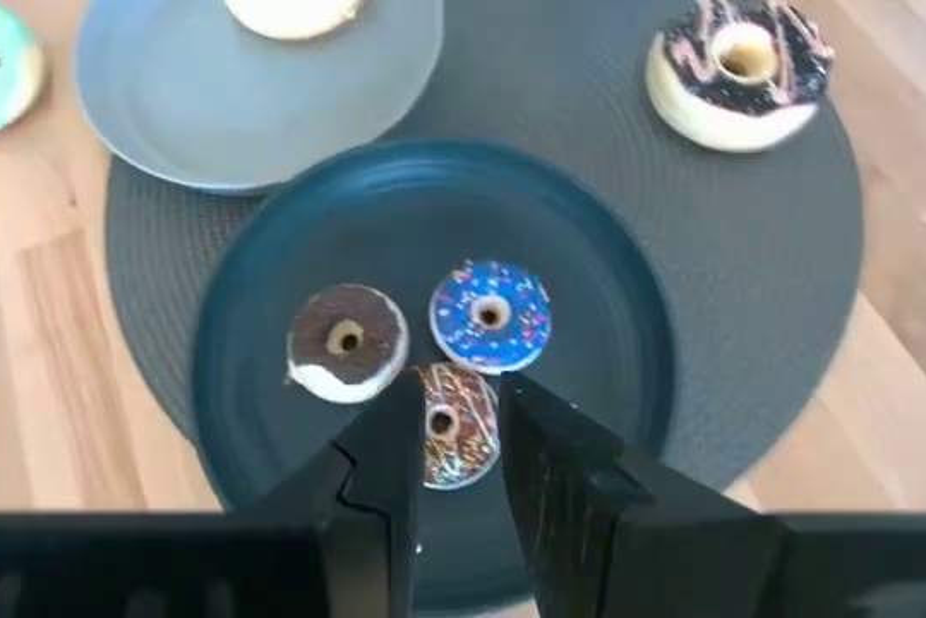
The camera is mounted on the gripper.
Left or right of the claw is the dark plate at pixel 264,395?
left

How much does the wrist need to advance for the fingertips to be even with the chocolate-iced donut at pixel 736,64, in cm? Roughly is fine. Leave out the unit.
19

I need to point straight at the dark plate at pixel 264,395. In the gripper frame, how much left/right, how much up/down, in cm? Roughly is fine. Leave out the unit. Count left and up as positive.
8, -6

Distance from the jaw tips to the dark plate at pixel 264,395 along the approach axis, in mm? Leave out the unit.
111

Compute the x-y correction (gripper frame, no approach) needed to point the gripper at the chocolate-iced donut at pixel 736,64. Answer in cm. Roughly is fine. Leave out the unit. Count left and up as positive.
-14, 7

